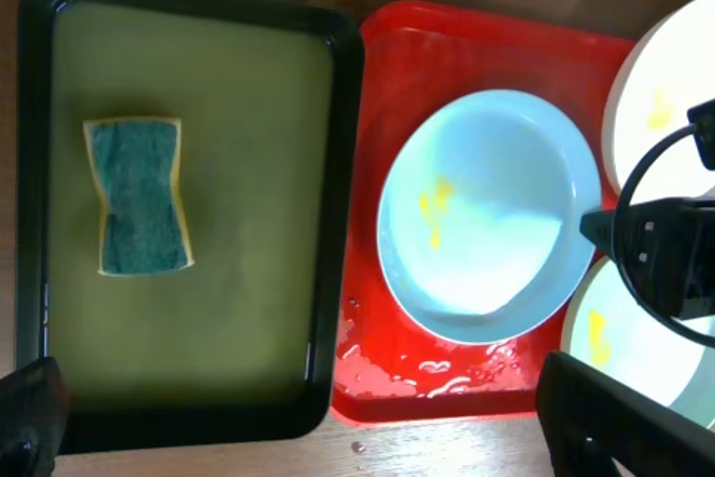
Measured end to end, the sponge at (133,144) is approximately 9.1 cm.
Measured from the camera, the sponge at (133,144) is 27.4 cm away.
The width across the sponge at (133,144) works out to 4.5 cm.
